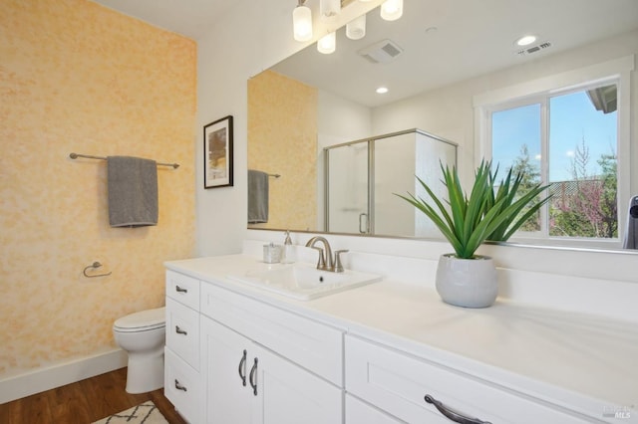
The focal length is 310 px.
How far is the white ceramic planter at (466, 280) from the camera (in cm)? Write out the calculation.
Opposite edges: (435, 280), (498, 280)
Physical span ≈ 18.0 cm
Span in pixels = 498 − 435 = 63 px
Depth = focal length × physical span ÷ span in pixels = 310 × 18.0 ÷ 63 = 88.6 cm
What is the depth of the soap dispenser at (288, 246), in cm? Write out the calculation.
Opposite edges: (288, 230), (287, 263)
Physical span ≈ 17.9 cm
Span in pixels = √((288 − 287)² + (263 − 230)²) = 33 px
Depth = focal length × physical span ÷ span in pixels = 310 × 17.9 ÷ 33 = 168.2 cm
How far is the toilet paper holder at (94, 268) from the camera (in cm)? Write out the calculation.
Opposite edges: (82, 274), (111, 271)
Physical span ≈ 19.8 cm
Span in pixels = √((111 − 82)² + (274 − 271)²) = 29 px
Depth = focal length × physical span ÷ span in pixels = 310 × 19.8 ÷ 29 = 211.7 cm
